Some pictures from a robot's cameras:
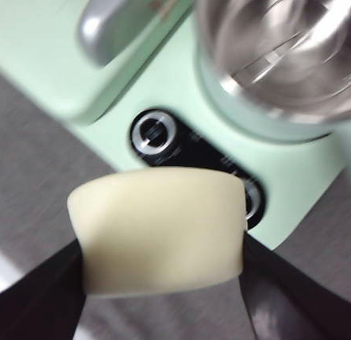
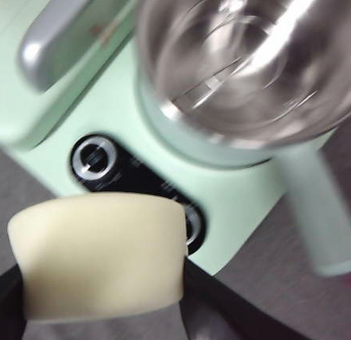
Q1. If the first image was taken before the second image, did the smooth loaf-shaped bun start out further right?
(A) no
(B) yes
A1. B

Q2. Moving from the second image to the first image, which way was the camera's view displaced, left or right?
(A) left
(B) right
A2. A

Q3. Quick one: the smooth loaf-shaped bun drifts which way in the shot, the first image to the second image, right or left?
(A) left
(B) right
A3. A

